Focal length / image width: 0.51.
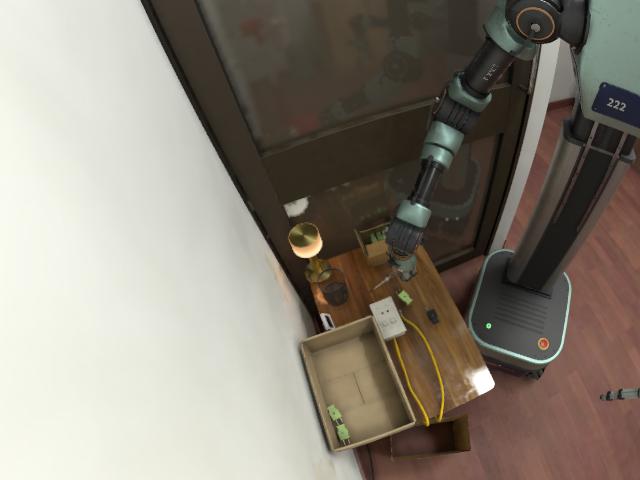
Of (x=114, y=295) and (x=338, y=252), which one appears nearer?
(x=114, y=295)

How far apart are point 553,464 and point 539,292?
74.8 cm

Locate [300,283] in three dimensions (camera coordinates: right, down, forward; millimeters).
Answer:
(-74, 165, 1235)

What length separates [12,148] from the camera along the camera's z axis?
0.13 metres

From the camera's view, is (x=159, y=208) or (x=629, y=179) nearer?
(x=159, y=208)

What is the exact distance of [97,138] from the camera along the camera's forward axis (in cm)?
23.4

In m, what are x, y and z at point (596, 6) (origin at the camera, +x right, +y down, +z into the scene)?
(0.386, -0.326, 0.253)

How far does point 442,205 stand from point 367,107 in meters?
0.55

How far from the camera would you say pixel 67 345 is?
0.459 feet

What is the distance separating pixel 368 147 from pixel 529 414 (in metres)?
1.24

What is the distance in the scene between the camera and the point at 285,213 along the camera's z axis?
937mm

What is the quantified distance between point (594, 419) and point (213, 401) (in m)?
1.57

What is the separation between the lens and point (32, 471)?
0.254ft

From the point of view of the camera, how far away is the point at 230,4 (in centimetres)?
49.3

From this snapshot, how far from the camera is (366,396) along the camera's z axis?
818 mm

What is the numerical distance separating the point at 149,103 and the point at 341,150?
52.8 cm

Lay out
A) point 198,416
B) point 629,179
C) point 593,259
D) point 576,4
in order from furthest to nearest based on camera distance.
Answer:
point 629,179 > point 593,259 > point 576,4 > point 198,416

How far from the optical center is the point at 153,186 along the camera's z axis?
1.085 ft

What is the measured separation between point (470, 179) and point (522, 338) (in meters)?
0.62

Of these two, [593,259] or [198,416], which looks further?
[593,259]

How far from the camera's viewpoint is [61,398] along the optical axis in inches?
4.67

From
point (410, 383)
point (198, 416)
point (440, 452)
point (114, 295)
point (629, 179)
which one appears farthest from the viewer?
point (629, 179)

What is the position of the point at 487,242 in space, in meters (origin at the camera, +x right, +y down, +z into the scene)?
(0.805, 0.012, 1.434)
